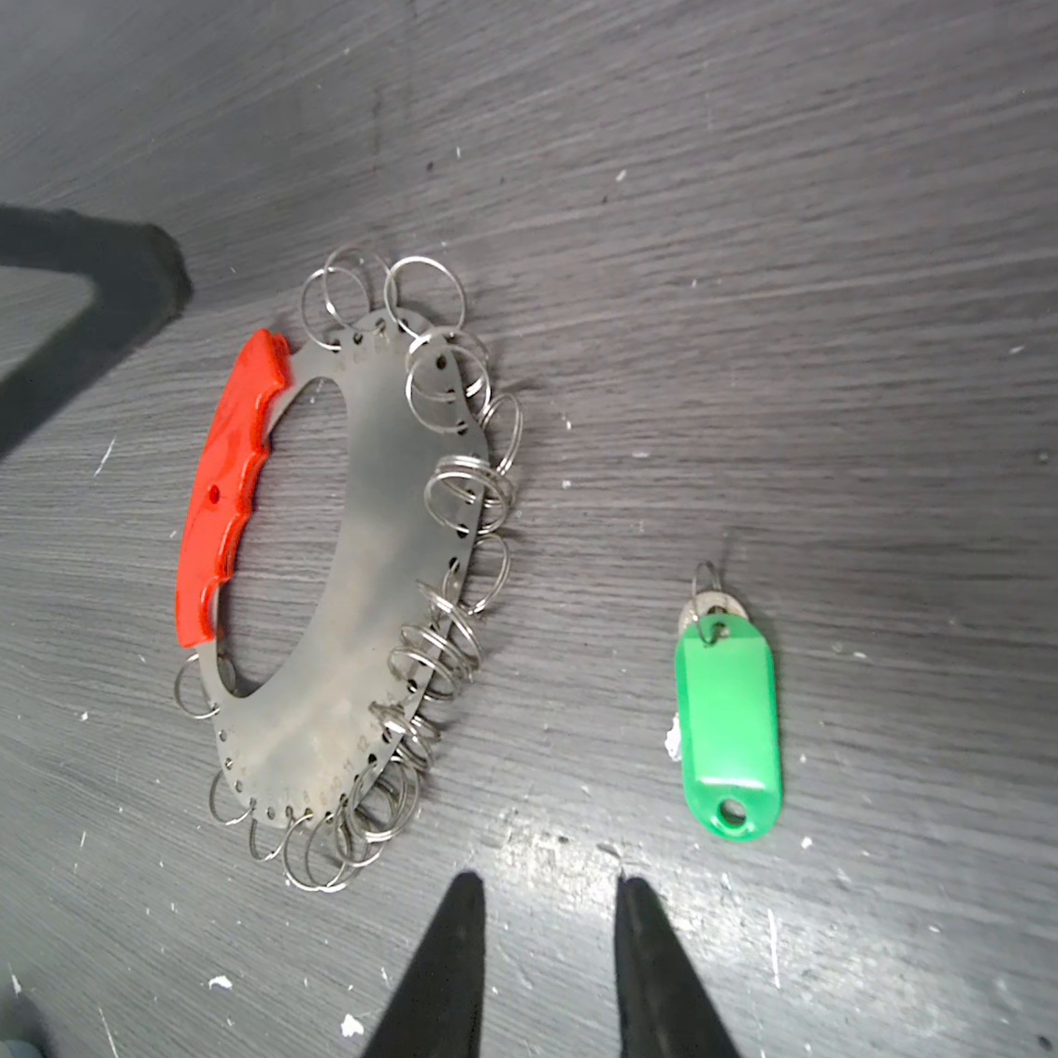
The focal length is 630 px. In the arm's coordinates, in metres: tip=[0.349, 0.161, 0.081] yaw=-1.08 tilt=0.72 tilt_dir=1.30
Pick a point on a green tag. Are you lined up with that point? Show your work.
Green tag: at (723, 661)
Where the gripper would land if lowered straight down: (686, 777)
Offset right in the picture ≈ 0.010 m
Offset up in the picture ≈ 0.027 m
Picture right, in the arm's axes = (cos(yaw), sin(yaw)) = (cos(-1.08), sin(-1.08)) = (0.471, -0.882)
Picture up, in the arm's axes = (-sin(yaw), cos(yaw)) = (0.882, 0.471)
Move = offset right * picture right + offset up * picture up = 0.010 * (0.471, -0.882) + 0.027 * (0.882, 0.471) = (0.029, 0.004) m
Target = tip + move = (0.349, 0.161) + (0.029, 0.004) = (0.378, 0.165) m
Distance to move = sqrt(0.029^2 + 0.004^2) = 0.029 m
Lined up (within 0.02 m)? 0.029 >= 0.02, so no
